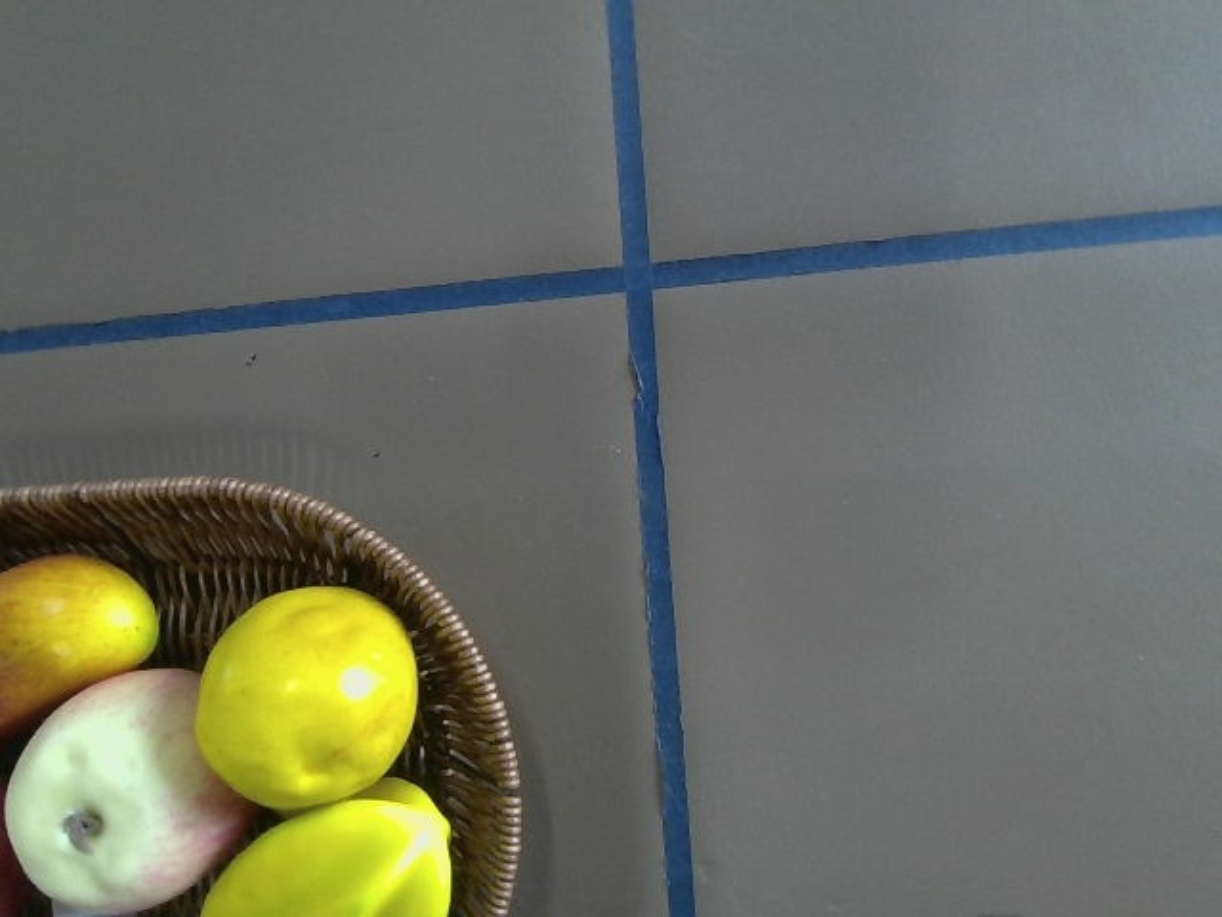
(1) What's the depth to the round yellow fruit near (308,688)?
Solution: 0.275 m
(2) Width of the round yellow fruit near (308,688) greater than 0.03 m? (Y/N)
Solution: Y
